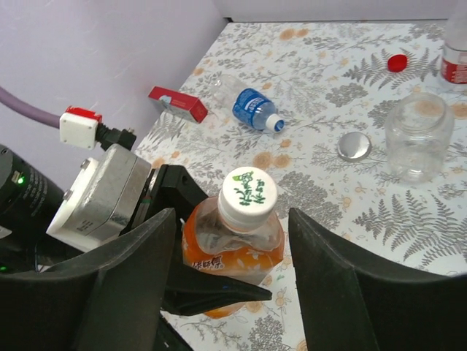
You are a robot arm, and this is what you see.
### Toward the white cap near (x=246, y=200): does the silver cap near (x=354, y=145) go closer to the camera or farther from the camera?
Closer

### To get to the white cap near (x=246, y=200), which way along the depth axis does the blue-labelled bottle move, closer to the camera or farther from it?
Closer

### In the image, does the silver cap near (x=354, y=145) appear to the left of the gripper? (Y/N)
N

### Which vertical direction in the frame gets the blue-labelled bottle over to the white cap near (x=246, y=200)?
Down

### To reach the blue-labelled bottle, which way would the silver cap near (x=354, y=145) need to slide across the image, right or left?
Left

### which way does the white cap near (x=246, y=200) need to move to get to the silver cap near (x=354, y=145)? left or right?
Right

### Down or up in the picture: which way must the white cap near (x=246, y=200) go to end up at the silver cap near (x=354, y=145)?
Up

